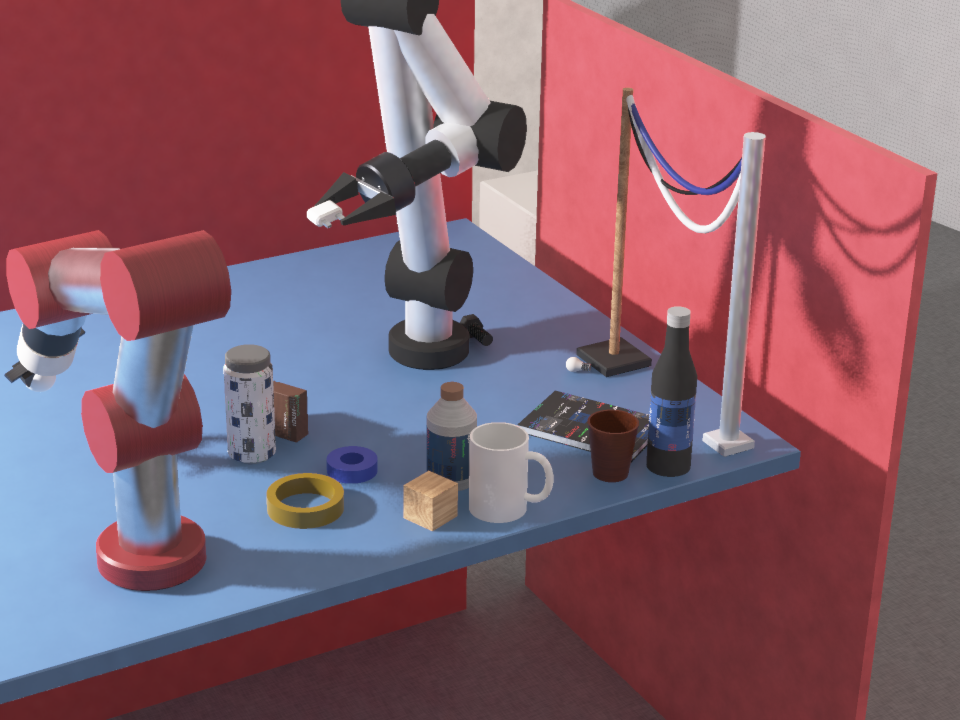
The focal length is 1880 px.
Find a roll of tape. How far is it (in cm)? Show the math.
Position in the image: (303, 487)
Edge pixels: (267, 501), (343, 501)
Apparent size = 343 - 267 = 76 px
Real size ≈ 9.7 cm
Depth = focal length × real size / apparent size = 1880 × 9.7 / 76 = 239.9 cm
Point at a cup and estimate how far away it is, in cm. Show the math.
Position in the image: (612, 443)
Edge pixels: (613, 410), (613, 481)
Apparent size = 481 - 410 = 71 px
Real size ≈ 9.6 cm
Depth = focal length × real size / apparent size = 1880 × 9.6 / 71 = 254.2 cm
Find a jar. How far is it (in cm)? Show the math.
Position in the image: (249, 404)
Edge pixels: (247, 344), (252, 463)
Apparent size = √((252 - 247)² + (463 - 344)²) = 119 px
Real size ≈ 16.1 cm
Depth = focal length × real size / apparent size = 1880 × 16.1 / 119 = 254.4 cm
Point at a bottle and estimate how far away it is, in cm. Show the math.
Position in the image: (672, 401)
Edge pixels: (651, 390), (695, 393)
Apparent size = √((695 - 651)² + (393 - 390)²) = 44 px
Real size ≈ 5.8 cm
Depth = focal length × real size / apparent size = 1880 × 5.8 / 44 = 247.8 cm
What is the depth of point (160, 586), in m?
2.25
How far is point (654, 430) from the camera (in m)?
2.50
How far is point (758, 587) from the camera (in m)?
3.04
